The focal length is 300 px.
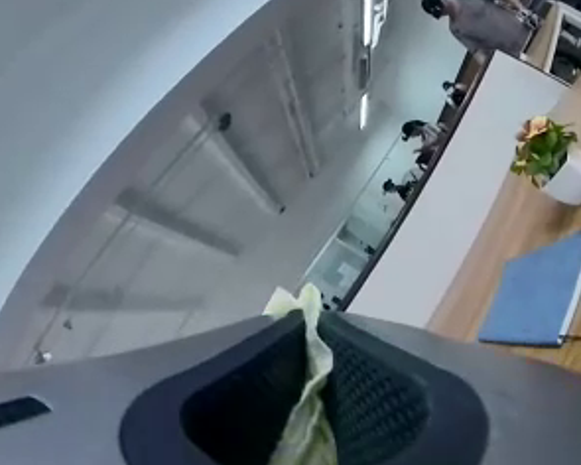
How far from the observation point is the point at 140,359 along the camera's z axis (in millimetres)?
74

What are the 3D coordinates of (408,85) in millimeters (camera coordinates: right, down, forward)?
(2237, -2700, 4854)

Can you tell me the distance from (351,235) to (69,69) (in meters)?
4.441

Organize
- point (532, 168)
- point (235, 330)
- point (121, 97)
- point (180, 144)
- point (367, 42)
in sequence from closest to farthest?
point (235, 330), point (532, 168), point (121, 97), point (180, 144), point (367, 42)

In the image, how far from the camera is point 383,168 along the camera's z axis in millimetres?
5093

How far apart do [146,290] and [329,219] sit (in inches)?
125.41

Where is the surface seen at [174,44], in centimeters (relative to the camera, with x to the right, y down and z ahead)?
(-70.0, -105.4, 144.2)

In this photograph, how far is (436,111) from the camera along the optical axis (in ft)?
15.479

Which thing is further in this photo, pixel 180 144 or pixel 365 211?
pixel 365 211

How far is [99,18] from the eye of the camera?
1.707 meters

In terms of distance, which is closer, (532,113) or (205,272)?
(532,113)

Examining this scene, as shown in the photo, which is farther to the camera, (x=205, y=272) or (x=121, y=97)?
(x=205, y=272)

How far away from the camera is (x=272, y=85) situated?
3757 mm

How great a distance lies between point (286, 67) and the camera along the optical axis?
12.108ft

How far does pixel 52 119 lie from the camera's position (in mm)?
1494

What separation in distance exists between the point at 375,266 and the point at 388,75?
540.6 cm

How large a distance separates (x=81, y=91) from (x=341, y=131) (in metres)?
4.716

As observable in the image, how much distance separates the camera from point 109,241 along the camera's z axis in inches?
125.40

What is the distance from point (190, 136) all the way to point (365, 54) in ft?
11.485

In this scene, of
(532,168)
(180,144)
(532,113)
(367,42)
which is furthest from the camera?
(367,42)

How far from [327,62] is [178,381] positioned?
5.178 m

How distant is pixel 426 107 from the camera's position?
15.725ft

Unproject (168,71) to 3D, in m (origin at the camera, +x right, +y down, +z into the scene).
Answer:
(-0.675, -0.831, 1.384)
